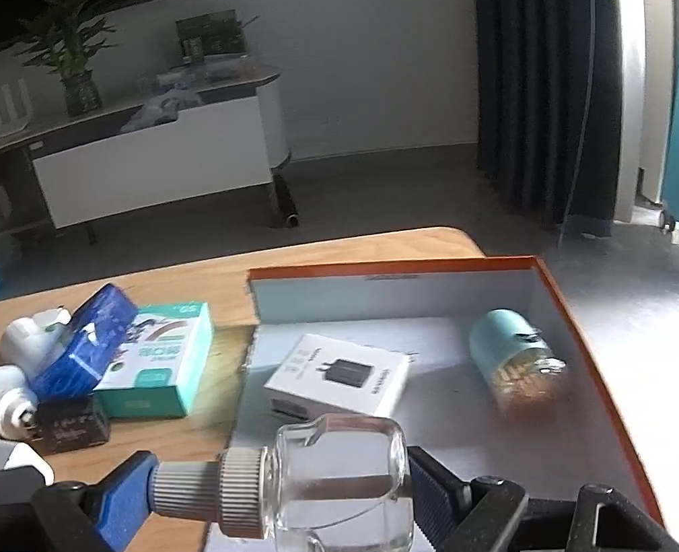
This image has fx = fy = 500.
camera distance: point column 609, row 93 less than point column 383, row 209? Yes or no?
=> yes
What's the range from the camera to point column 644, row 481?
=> approximately 0.193m
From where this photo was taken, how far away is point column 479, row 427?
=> approximately 0.279m
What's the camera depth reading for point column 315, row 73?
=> approximately 1.519m
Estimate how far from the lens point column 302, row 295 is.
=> approximately 0.379m
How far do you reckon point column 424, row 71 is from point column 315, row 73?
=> approximately 0.355m
